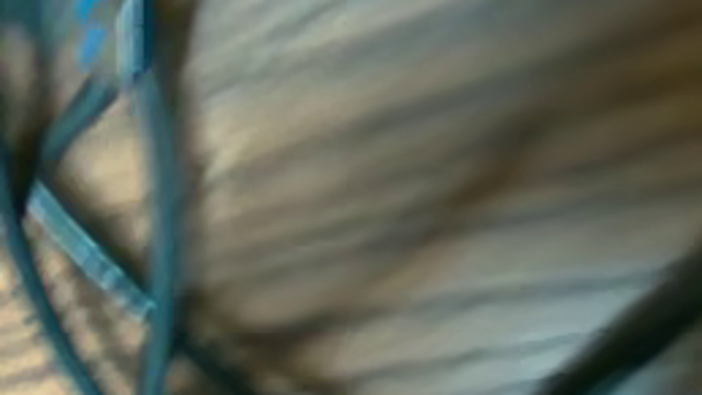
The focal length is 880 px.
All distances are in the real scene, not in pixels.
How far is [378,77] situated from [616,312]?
4.2cm

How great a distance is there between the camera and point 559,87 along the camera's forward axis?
105 millimetres

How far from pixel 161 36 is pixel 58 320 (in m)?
0.050

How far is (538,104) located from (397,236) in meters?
0.025

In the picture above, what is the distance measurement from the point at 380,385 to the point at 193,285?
0.031m

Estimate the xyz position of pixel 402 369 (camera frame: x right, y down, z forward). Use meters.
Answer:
(0.007, 0.024, 0.122)

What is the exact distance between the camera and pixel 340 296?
122mm

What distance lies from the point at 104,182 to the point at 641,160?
73 mm

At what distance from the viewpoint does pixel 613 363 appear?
11.3 cm

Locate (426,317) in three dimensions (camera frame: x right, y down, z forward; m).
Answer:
(0.010, 0.017, 0.119)

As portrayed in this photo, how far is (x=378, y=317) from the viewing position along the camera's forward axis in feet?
0.396

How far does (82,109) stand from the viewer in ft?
0.410

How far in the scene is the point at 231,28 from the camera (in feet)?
0.378

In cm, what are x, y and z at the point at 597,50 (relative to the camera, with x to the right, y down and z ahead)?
(2.8, -1.7, 10.3)

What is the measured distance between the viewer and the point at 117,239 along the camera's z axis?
0.130 m

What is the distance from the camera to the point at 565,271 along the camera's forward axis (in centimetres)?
11.1

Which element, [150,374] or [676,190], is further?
[150,374]

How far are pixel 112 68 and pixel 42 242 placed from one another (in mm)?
32

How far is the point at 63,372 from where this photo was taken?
0.461ft
